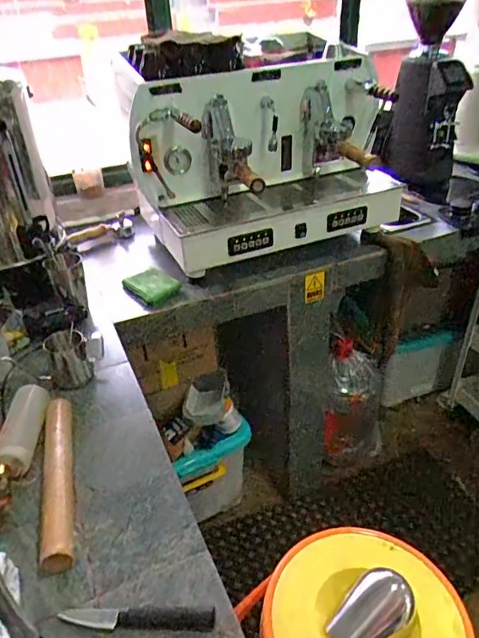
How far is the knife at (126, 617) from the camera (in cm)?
60.5
